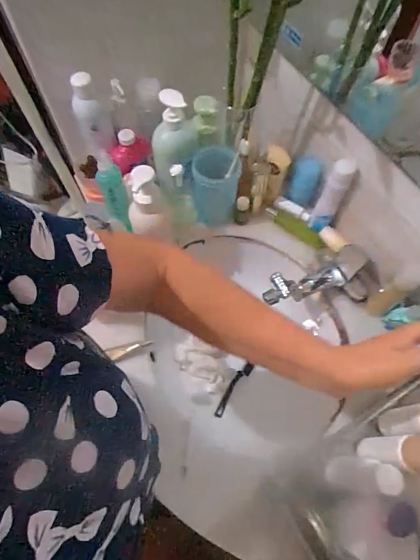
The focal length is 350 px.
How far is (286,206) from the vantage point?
72.1cm

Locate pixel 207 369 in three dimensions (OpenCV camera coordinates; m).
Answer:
(-0.005, 0.182, 0.714)

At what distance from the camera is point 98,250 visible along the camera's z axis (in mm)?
281

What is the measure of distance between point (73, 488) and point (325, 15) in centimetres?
84.2

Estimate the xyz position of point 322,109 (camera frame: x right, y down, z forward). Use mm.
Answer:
(193, -293, 606)

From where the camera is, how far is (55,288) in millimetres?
246

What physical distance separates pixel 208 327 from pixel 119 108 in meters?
0.509

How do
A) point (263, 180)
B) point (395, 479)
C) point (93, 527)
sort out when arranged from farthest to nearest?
point (263, 180) > point (395, 479) > point (93, 527)

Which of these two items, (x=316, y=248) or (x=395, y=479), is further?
(x=316, y=248)

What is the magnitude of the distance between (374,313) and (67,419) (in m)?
0.542

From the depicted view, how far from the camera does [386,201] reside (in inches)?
21.68

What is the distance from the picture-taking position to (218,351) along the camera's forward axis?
72.8 centimetres

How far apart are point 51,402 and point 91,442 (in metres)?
0.044

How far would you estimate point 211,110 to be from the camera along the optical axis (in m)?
0.654

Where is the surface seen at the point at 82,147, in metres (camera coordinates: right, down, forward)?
(-0.252, -0.261, 0.695)

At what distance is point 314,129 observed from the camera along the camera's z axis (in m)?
0.647

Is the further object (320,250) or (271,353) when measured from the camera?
(320,250)

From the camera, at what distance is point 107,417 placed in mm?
276

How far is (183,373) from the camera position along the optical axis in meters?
0.709

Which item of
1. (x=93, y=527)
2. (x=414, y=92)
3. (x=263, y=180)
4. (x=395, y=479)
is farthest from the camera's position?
(x=414, y=92)

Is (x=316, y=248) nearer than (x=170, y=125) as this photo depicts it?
No

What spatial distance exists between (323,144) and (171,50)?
0.355 meters

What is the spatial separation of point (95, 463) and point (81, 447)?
1.9 cm
